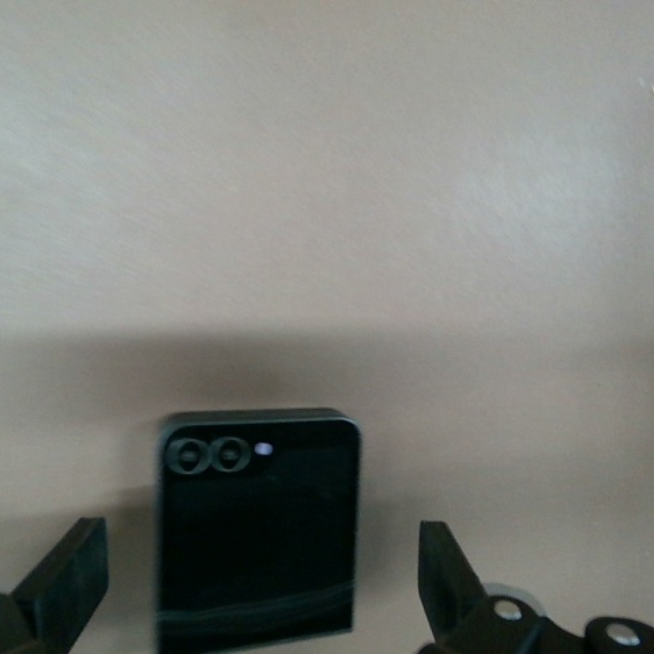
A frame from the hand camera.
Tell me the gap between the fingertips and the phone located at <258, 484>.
About 2.3 centimetres

